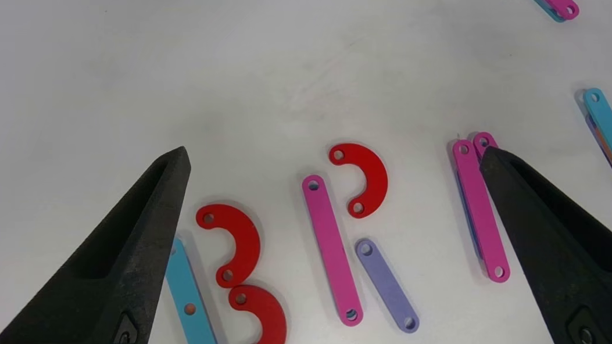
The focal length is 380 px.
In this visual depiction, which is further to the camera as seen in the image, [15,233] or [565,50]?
[565,50]

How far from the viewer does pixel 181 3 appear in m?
0.36

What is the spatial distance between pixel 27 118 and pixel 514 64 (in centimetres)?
46.2

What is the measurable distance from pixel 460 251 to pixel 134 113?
0.32 meters

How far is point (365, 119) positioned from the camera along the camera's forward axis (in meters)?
0.35

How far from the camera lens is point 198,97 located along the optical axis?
34.4cm

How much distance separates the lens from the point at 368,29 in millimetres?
369

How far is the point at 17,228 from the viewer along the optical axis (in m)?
0.31

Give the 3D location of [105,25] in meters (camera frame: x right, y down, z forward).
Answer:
(-0.189, -0.137, 0.352)

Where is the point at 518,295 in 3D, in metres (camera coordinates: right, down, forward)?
(0.191, 0.111, 0.332)

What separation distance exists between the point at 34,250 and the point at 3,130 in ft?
0.36

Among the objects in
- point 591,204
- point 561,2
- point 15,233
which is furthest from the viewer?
point 561,2

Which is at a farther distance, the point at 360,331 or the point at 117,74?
the point at 117,74

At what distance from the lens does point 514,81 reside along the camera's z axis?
0.37 meters

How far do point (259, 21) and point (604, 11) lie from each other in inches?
14.33

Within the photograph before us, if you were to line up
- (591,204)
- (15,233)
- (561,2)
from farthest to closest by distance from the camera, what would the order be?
1. (561,2)
2. (591,204)
3. (15,233)

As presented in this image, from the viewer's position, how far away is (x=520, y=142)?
35.8 cm

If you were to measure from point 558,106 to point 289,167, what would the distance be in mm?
275

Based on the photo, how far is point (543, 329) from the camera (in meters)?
0.33

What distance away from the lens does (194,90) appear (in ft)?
1.13

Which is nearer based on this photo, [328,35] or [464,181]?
[464,181]

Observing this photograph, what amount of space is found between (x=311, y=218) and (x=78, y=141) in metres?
0.22

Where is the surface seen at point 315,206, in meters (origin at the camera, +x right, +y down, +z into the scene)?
(0.008, 0.030, 0.325)
